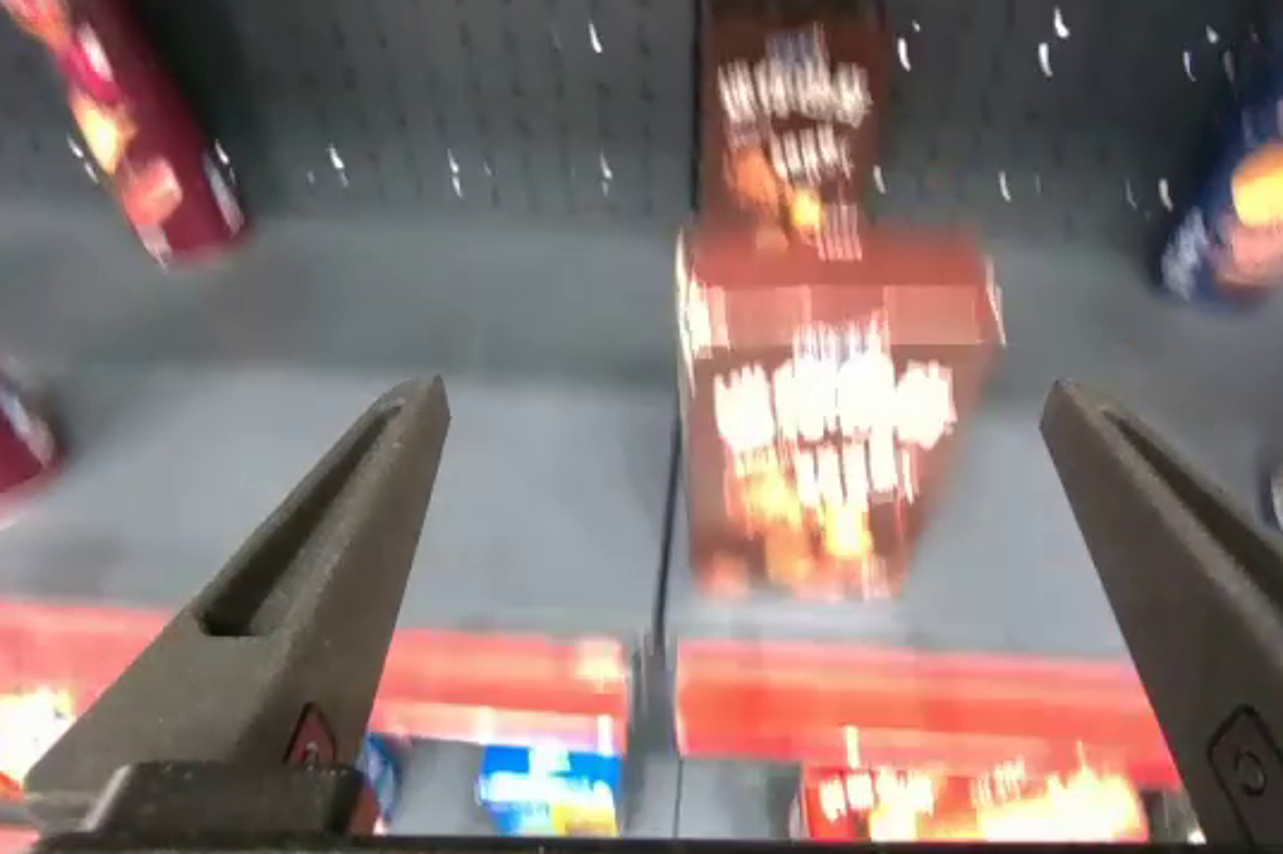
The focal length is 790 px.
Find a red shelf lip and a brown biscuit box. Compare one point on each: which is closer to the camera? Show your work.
Red shelf lip: at (834, 704), depth ≈ 33.0 cm
Brown biscuit box: at (834, 350), depth ≈ 23.7 cm
Depths: 23.7 < 33.0
Closer: brown biscuit box
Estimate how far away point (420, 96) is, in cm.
46.3
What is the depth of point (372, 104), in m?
0.467
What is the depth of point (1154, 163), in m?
0.472
